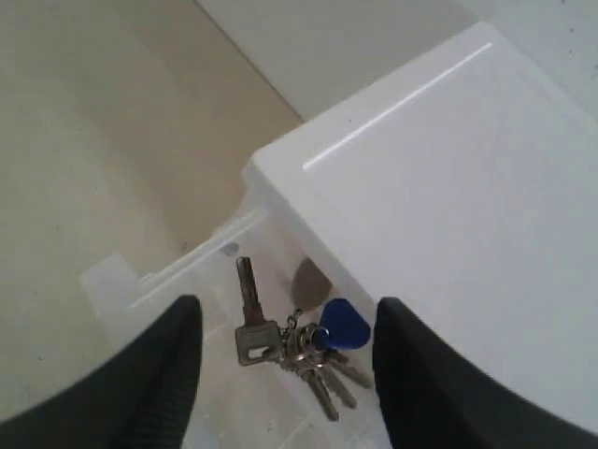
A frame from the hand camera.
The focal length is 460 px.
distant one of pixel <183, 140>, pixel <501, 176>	pixel <183, 140>
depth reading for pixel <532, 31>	34.4 centimetres
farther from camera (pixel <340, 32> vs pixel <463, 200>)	pixel <340, 32>
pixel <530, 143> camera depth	29.7 centimetres
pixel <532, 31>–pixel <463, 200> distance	17.6 centimetres
